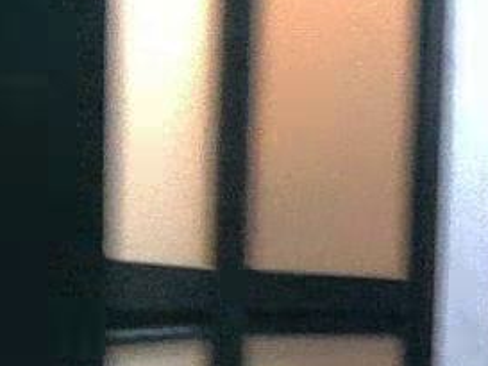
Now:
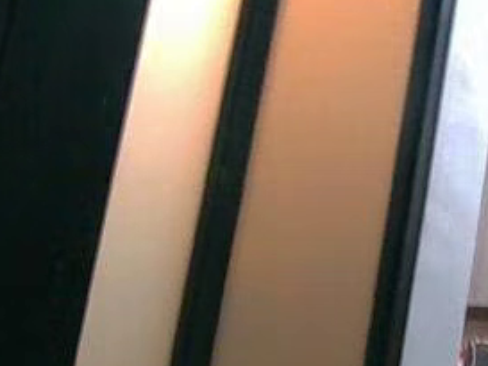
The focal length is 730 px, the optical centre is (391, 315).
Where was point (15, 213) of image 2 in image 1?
[22, 43]
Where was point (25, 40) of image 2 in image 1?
out of view
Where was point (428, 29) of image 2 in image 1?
out of view
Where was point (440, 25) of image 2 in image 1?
out of view
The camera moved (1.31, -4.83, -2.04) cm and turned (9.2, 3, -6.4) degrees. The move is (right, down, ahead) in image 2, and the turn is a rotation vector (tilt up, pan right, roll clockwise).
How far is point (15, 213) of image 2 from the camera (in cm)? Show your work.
In image 1: (22, 43)
Lens distortion: small
Corrected for the turn = (22, 43) rotated by (-9.2, -3, 6.4) degrees = (18, 125)
Shift in y = 125 - 213 = -88 px
Pixels from centre = 125 - 315 = -190 px
Depth = (focal length * move down - pixels from centre * move ahead) / shift = (730 * (-4.83) - (-190) * (-2.04)) / (-88) = (-3525.9 - 387.6) / (-88) = -3913.5 / (-88) = 44.5 cm
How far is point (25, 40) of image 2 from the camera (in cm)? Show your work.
In image 1: out of view, so can't triangulate
Estimated depth: about 44.1 cm
